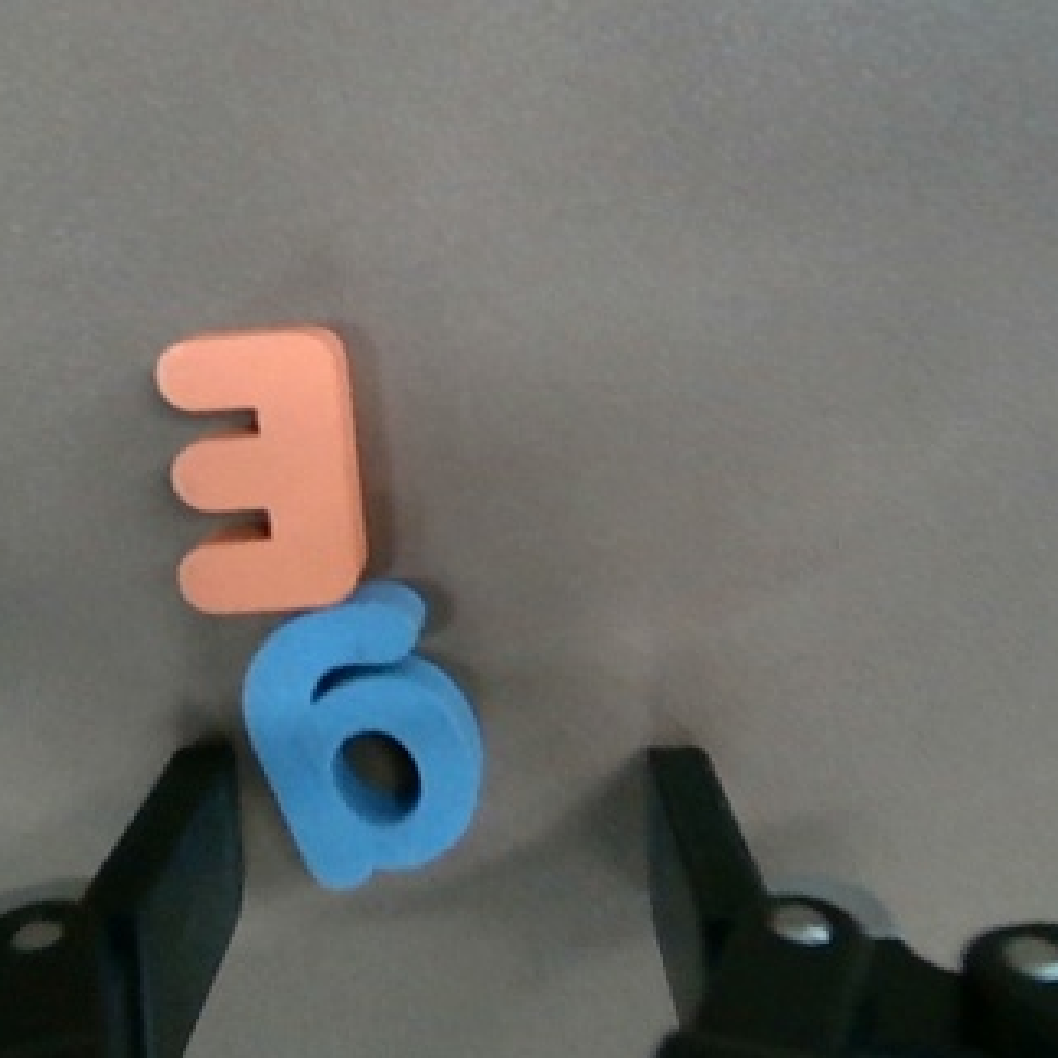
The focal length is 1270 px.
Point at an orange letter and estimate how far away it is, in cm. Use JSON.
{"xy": [292, 471], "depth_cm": 14.2}
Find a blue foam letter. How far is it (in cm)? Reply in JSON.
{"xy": [334, 680], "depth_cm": 14.8}
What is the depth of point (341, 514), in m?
0.14
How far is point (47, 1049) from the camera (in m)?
0.09
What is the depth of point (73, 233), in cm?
14.6
